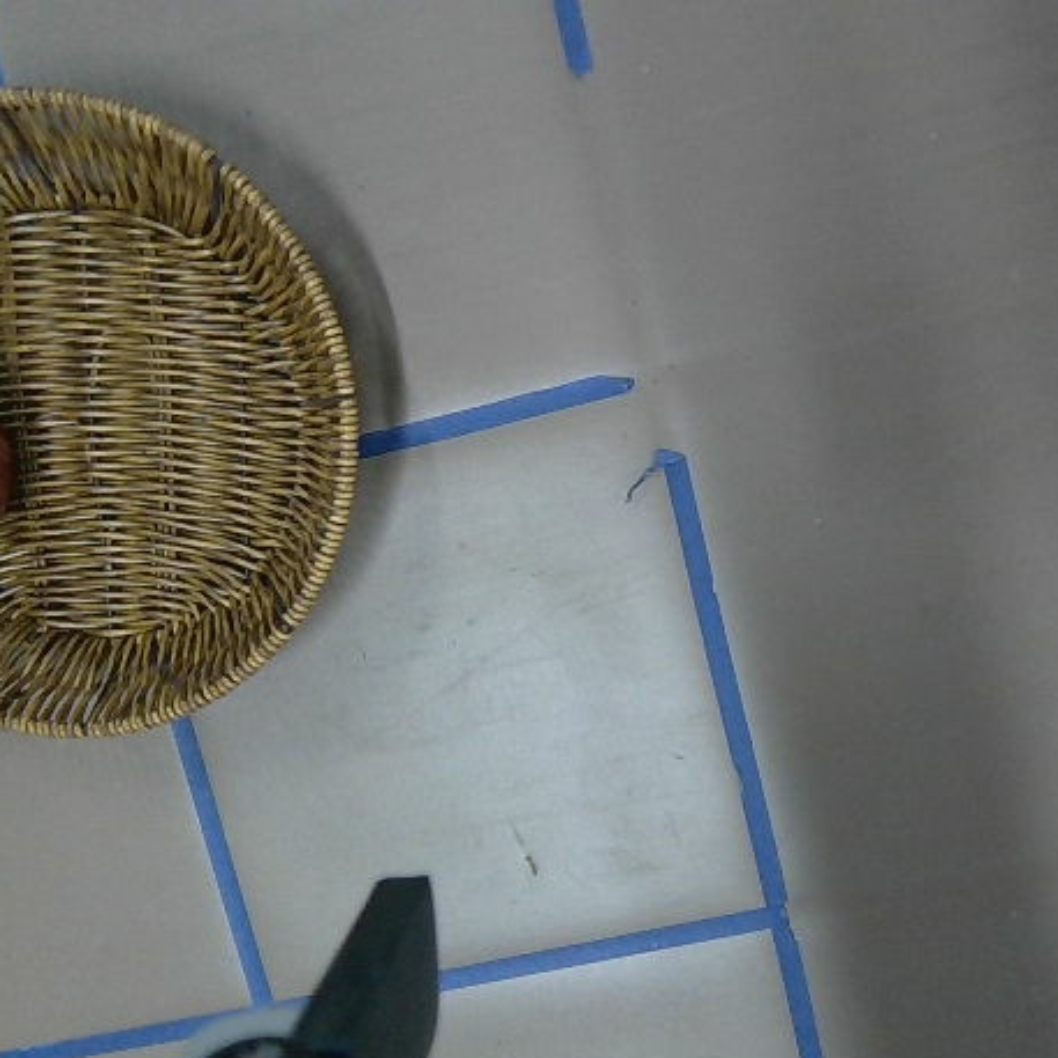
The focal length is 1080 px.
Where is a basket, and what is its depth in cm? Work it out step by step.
Position in the image: (107, 288)
Edge pixels: (130, 109), (130, 730)
Apparent span = 730 − 109 = 621 px
Physical span ≈ 23.6 cm
Distance = focal length × physical span ÷ apparent span = 1080 × 23.6 ÷ 621 = 41.0 cm
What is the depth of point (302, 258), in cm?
39.7
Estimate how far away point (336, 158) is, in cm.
42.7
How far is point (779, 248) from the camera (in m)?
0.42
